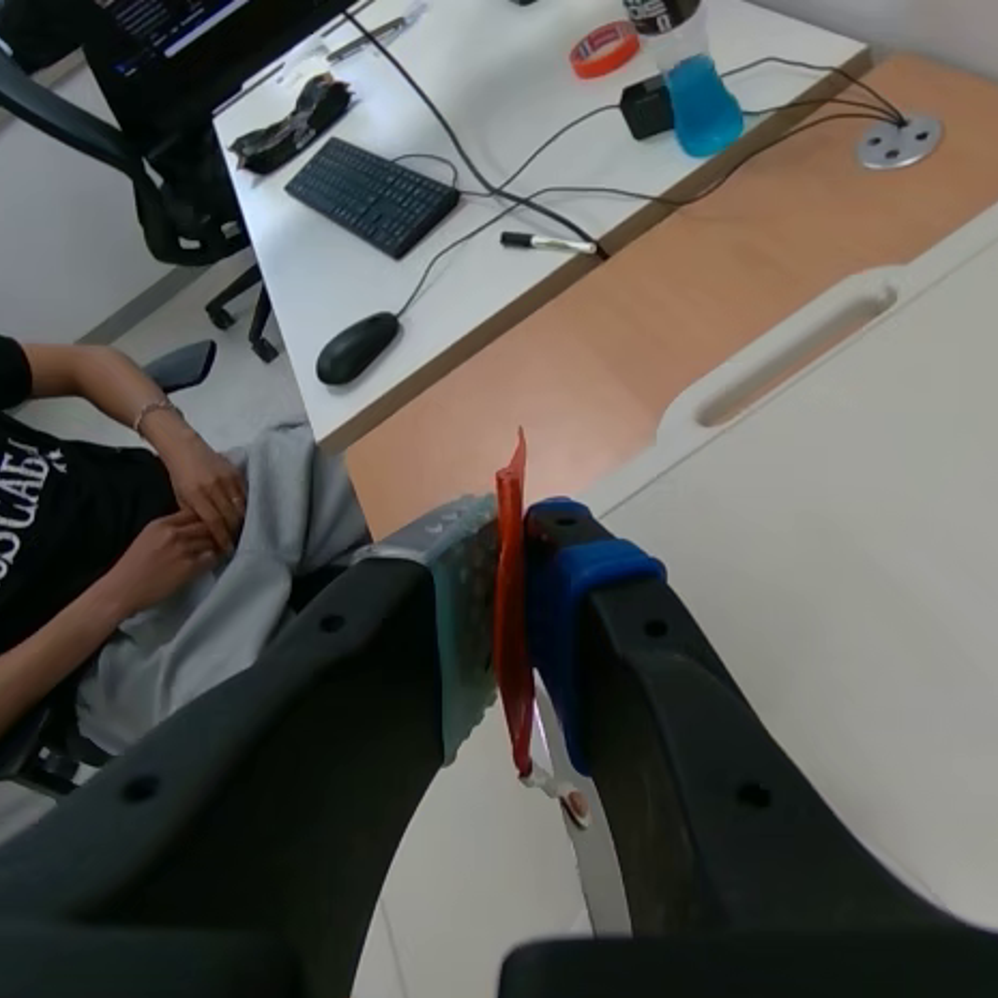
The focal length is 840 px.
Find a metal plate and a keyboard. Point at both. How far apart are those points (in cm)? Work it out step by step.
Metal plate: at (885, 149), depth: about 76.1 cm
Keyboard: at (370, 194), depth: about 111.6 cm
Difference across the image: about 57.4 cm
Depth difference = 111.6 - 76.1 = 35.5 cm
Total distance = sqrt(difference across the image^2 + depth difference^2) = sqrt(57.4^2 + 35.5^2) = 67.5 cm
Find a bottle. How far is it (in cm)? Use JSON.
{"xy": [685, 33], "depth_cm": 77.7}
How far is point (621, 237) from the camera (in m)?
0.86
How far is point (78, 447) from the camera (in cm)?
112.0
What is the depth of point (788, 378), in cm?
35.7
